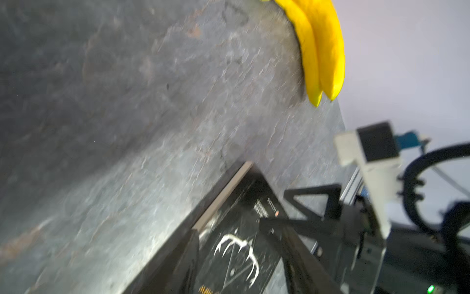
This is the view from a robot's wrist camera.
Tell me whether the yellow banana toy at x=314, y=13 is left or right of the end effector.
Right
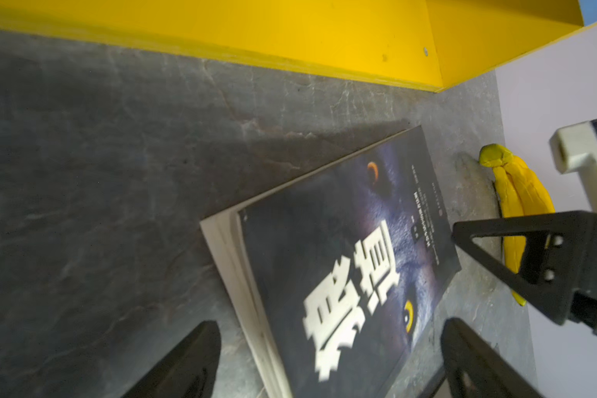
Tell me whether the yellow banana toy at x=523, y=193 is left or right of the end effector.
Right
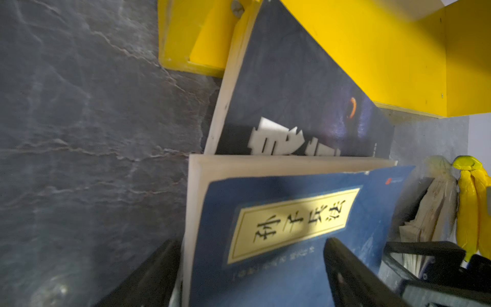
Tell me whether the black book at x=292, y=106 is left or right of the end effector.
Right
